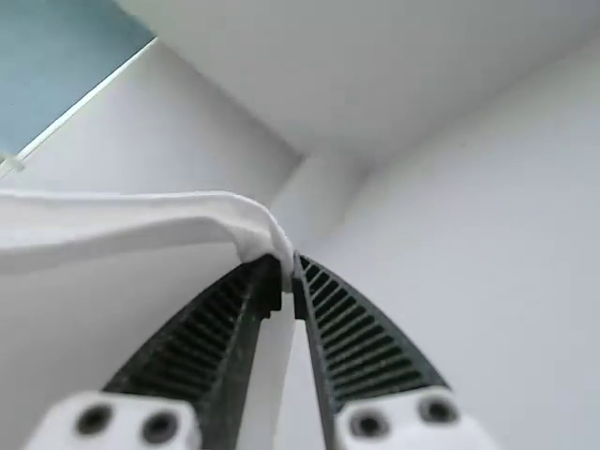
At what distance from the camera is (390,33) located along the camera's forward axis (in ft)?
2.35

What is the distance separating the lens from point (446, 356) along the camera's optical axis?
42.6 centimetres

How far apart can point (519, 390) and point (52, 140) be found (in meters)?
1.00

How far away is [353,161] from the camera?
1.05 meters

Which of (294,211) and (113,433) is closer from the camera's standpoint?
(113,433)

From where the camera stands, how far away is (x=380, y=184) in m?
0.94

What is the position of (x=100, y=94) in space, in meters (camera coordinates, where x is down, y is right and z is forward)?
(-0.298, -0.464, 1.020)

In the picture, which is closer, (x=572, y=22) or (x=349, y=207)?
(x=572, y=22)

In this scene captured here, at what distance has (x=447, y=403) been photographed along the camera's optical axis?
7.6 centimetres

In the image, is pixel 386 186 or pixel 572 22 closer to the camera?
pixel 572 22

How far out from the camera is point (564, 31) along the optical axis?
58.1 cm

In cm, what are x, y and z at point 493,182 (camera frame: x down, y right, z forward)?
(-4.9, 26.5, 56.9)

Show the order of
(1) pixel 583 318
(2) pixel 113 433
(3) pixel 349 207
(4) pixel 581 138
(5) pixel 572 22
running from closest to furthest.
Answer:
(2) pixel 113 433
(1) pixel 583 318
(4) pixel 581 138
(5) pixel 572 22
(3) pixel 349 207

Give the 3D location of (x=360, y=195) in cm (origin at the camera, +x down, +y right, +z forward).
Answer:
(-5.5, 15.5, 100.4)

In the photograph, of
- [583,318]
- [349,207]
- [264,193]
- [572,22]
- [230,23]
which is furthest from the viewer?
[264,193]

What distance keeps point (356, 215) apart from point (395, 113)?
0.744 ft

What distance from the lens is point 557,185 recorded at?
46.2cm

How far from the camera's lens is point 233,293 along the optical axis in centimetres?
11.6

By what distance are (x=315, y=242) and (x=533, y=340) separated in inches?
25.71

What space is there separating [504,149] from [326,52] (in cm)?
38.9

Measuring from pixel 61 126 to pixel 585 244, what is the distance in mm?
1010

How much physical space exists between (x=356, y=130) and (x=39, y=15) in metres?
1.12

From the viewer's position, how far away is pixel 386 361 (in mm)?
89
